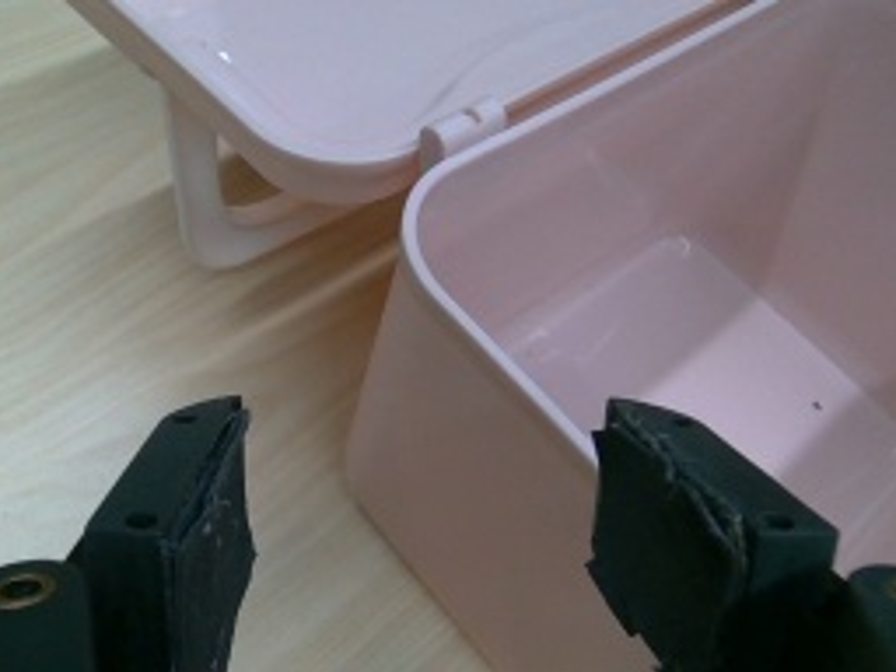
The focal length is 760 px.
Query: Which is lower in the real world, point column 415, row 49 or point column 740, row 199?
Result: It's point column 740, row 199.
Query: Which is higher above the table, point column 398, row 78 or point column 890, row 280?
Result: It's point column 398, row 78.
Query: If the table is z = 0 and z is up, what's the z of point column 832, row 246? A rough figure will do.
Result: Its height is 4 cm.
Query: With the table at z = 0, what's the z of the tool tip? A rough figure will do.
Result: The tips are 14 cm up.
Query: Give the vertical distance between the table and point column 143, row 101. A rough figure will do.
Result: Its height is 0 cm.
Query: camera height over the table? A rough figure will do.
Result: It's 24 cm up.
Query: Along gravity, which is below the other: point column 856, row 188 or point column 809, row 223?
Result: Point column 809, row 223 is lower.
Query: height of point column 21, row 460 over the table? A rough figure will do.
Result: Its height is 0 cm.
